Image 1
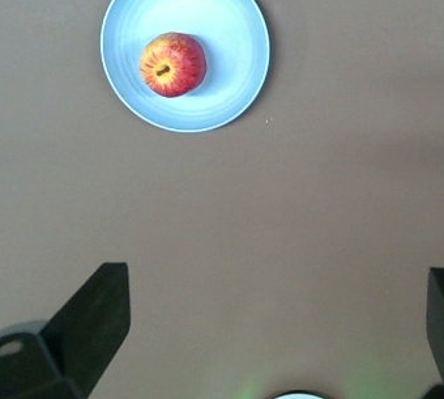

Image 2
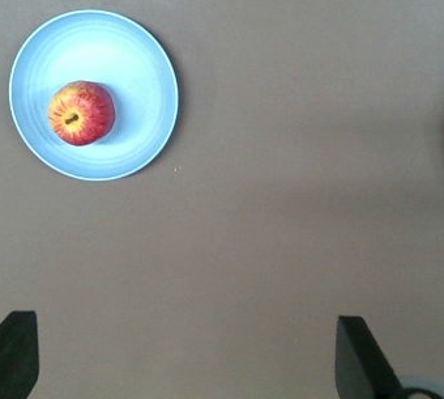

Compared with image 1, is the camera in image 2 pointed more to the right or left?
Right
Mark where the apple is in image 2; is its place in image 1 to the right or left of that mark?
Right
